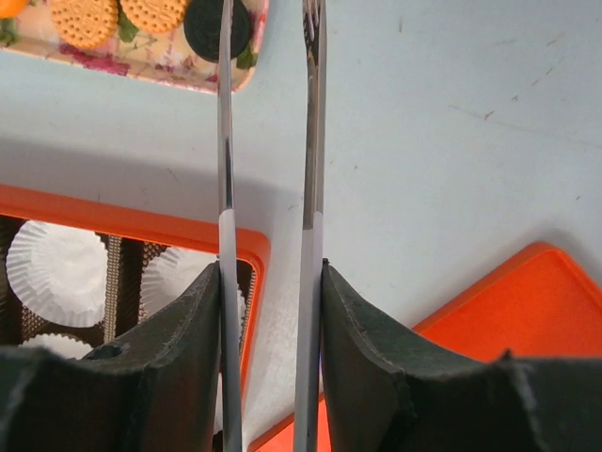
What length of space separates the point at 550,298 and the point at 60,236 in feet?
1.29

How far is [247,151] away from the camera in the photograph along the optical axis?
306 millimetres

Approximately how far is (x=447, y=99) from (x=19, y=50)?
0.31 m

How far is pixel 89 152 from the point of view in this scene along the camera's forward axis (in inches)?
12.18

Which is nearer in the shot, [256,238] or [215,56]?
[215,56]

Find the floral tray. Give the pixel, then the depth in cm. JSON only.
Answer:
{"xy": [123, 52], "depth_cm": 28.8}

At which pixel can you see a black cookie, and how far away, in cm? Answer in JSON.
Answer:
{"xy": [208, 28], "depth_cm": 27.1}

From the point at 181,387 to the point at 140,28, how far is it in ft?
0.92

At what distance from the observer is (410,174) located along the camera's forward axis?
0.31m

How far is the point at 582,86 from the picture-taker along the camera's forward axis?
289mm

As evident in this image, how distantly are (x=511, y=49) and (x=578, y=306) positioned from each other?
0.660 ft

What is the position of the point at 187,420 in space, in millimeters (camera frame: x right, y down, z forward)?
(-21, 36, 73)

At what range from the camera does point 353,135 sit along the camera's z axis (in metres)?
0.30

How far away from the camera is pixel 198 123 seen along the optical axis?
302mm

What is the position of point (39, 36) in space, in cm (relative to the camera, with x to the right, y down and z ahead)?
(-19.4, -14.1, 28.7)

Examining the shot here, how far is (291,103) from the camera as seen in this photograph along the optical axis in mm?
297

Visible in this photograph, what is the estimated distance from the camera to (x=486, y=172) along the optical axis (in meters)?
0.30

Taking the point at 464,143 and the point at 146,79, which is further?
the point at 464,143

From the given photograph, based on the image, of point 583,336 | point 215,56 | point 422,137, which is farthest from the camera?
point 583,336

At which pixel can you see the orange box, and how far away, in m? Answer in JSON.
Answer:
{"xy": [109, 226], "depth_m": 0.269}
